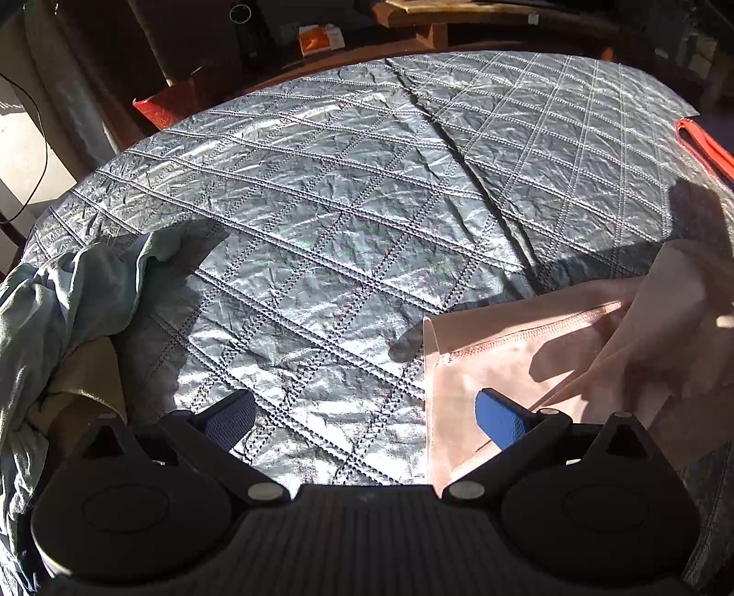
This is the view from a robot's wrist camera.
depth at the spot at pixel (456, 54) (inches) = 15.0
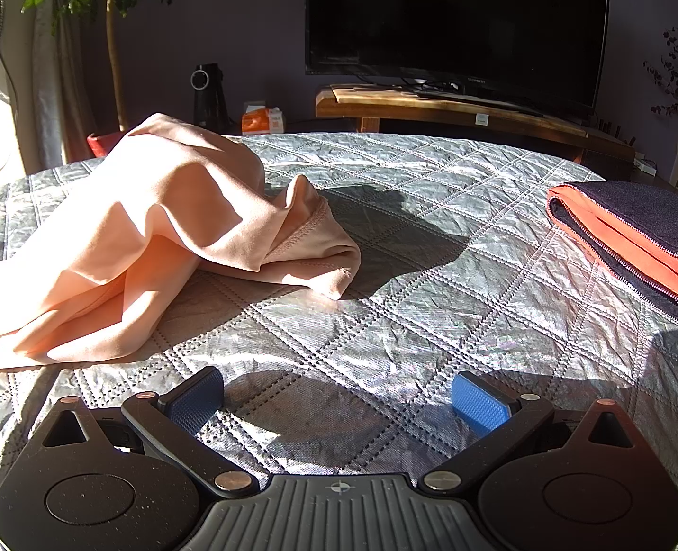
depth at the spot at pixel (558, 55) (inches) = 34.0
